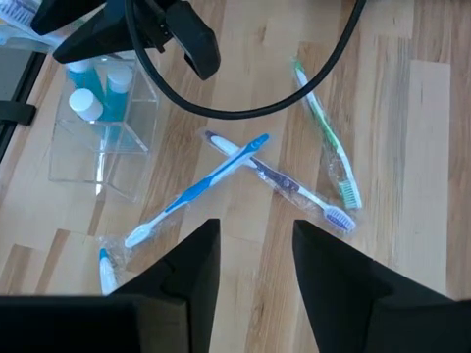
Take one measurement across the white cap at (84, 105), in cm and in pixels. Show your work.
True span: about 2.2 cm
Opposite edges: (77, 113), (95, 96)
Apparent span = sqrt((95 - 77)^2 + (113 - 96)^2) = 25 px
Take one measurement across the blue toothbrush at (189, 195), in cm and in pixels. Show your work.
True span: about 18.5 cm
Opposite edges: (126, 245), (267, 134)
Apparent span = sqrt((267 - 126)^2 + (245 - 134)^2) = 179 px
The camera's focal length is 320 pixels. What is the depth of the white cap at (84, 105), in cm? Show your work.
Distance from the camera = focal length * true span / apparent span = 320 * 2.2 / 25 = 28.2 cm
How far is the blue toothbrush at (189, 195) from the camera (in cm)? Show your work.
Distance from the camera = focal length * true span / apparent span = 320 * 18.5 / 179 = 33.1 cm
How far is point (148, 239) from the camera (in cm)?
33.3
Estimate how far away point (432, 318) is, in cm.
4.3
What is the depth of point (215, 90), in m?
0.380
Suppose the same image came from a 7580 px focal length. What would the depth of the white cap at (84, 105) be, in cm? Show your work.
Distance from the camera = focal length * true span / apparent span = 7580 * 2.2 / 25 = 667.0 cm
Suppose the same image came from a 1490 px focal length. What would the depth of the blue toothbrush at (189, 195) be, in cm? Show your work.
Distance from the camera = focal length * true span / apparent span = 1490 * 18.5 / 179 = 154.0 cm
